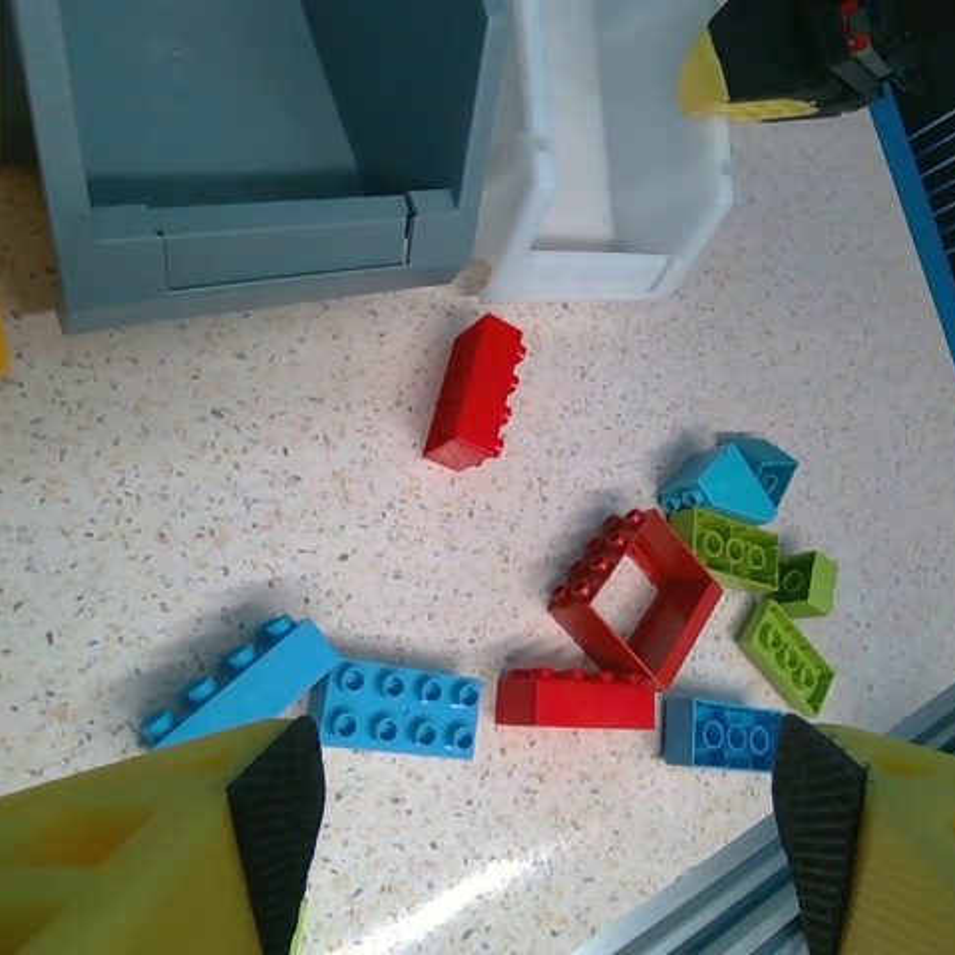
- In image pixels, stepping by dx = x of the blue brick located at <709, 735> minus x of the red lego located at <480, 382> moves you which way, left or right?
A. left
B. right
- B
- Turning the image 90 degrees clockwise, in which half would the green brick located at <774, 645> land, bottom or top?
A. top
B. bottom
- B
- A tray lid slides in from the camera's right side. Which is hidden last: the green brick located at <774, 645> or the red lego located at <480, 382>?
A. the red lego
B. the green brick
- A
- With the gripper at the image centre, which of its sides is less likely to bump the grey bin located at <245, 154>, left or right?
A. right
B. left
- A
